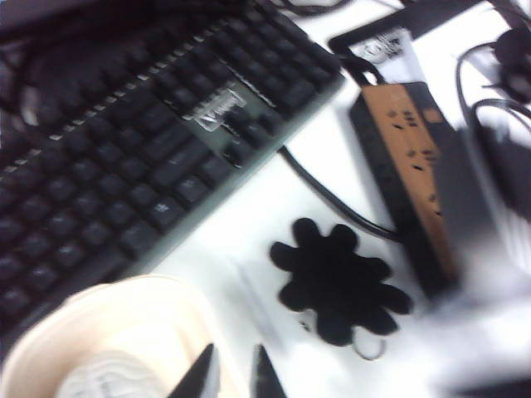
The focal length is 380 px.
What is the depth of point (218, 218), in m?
0.300
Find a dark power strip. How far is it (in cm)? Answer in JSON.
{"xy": [414, 166], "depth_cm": 30.8}
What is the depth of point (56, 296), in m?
0.224
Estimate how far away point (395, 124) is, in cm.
32.4
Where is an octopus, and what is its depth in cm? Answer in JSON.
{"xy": [337, 281], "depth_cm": 24.0}
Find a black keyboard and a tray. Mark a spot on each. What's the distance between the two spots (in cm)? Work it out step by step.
Black keyboard: pixel (124, 166), depth ~ 26.1 cm
Tray: pixel (75, 322), depth ~ 21.7 cm
Gap across the image ~ 9.5 cm
Depth gap = 26.1 - 21.7 = 4.4 cm
Distance = sqrt(gap across the image**2 + depth gap**2) = sqrt(9.5**2 + 4.4**2) = 10.5 cm
